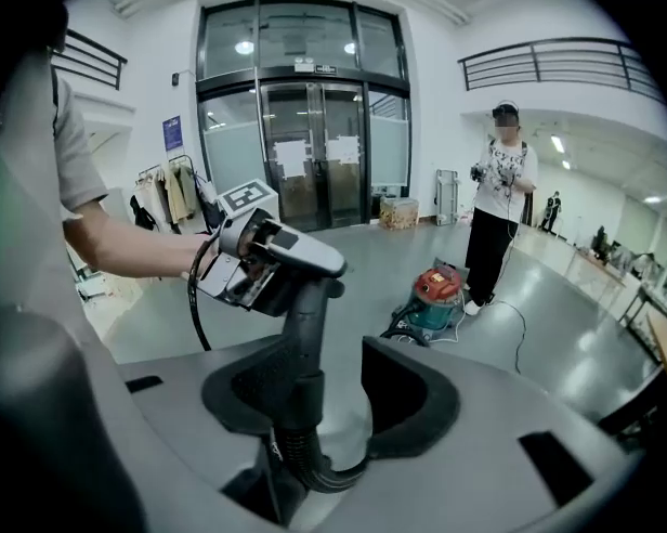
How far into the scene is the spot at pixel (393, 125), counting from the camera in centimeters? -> 234 cm
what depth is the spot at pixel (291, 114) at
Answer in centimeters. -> 187 cm
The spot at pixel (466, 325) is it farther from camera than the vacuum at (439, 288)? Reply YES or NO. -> YES
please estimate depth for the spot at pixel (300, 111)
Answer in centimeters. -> 187 cm
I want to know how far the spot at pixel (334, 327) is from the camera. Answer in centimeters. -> 119 cm
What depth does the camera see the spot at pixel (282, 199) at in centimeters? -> 253 cm
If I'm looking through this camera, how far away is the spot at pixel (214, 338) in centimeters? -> 109 cm
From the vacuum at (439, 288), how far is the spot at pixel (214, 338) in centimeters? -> 164 cm
